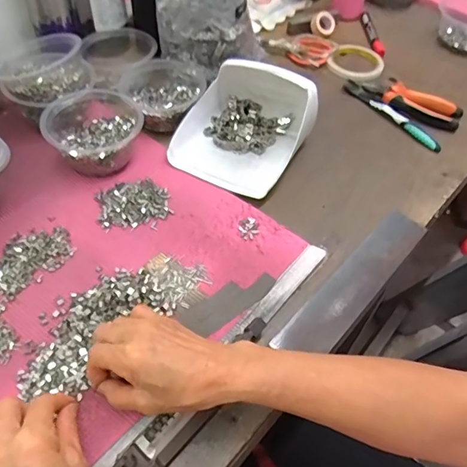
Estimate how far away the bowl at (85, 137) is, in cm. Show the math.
Edge pixels: (39, 124), (143, 124)
True span across the view ≈ 13.1 cm
Span in the image = 143 - 39 = 104 px
Focal length ≈ 450 px
Depth = focal length · true span / span in the image = 450 · 13.1 / 104 = 56.7 cm
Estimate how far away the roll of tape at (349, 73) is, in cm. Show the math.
Edge pixels: (329, 55), (382, 71)
True span across the view ≈ 9.5 cm
Span in the image = √((382 - 329)² + (71 - 55)²) = 55 px
Depth = focal length · true span / span in the image = 450 · 9.5 / 55 = 77.7 cm
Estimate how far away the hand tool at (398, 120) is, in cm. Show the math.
Edge pixels: (346, 82), (440, 149)
True span across the view ≈ 17.4 cm
Span in the image = √((440 - 346)² + (149 - 82)²) = 115 px
Depth = focal length · true span / span in the image = 450 · 17.4 / 115 = 68.1 cm
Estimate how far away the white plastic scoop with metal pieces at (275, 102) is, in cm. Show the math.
Edge pixels: (283, 68), (206, 181)
True span across the view ≈ 17.9 cm
Span in the image = √((283 - 206)² + (181 - 68)²) = 137 px
Depth = focal length · true span / span in the image = 450 · 17.9 / 137 = 58.8 cm
